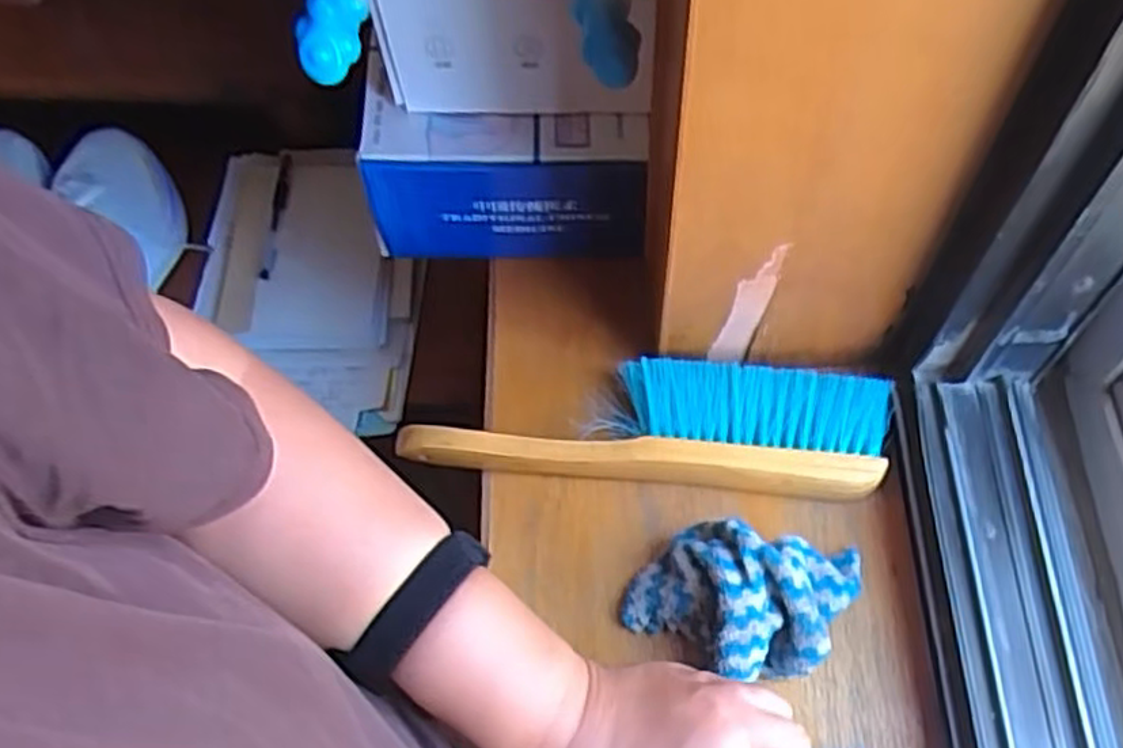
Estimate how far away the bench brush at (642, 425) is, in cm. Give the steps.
Edges: (400, 428), (887, 468)
True span across the view: about 31.0 cm
Apparent span = sqrt((887 - 400)^2 + (468 - 428)^2) = 489 px
Focal length: about 890 px
Distance = focal length * true span / apparent span = 890 * 31.0 / 489 = 56.4 cm
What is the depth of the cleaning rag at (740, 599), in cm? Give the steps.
Edges: (619, 601), (856, 599)
True span across the view: about 13.6 cm
Apparent span = sqrt((856 - 619)^2 + (601 - 599)^2) = 237 px
Distance = focal length * true span / apparent span = 890 * 13.6 / 237 = 51.1 cm
